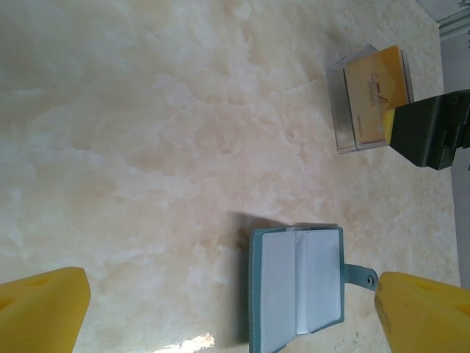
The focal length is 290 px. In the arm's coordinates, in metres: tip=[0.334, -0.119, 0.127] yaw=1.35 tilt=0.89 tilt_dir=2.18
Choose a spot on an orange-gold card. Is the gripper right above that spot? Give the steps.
Orange-gold card: at (374, 84)
Going straight down, the gripper lands at: (115, 254)
Offset right in the picture ≈ 0.232 m
Offset up in the picture ≈ 0.163 m
Picture right, in the arm's axes = (cos(yaw), sin(yaw)) = (cos(1.35), sin(1.35)) = (0.219, 0.976)
Picture up, in the arm's axes = (-sin(yaw), cos(yaw)) = (-0.976, 0.219)
Move = offset right · picture right + offset up · picture up = 0.232 · (0.219, 0.976) + 0.163 · (-0.976, 0.219) = (-0.108, 0.262) m
New position = tip + move = (0.334, -0.119) + (-0.108, 0.262) = (0.226, 0.143) m
Length of the move = √((-0.108)² + 0.262²) = 0.283 m
Lined up (within 0.02 m)? 0.283 ≥ 0.02, so no
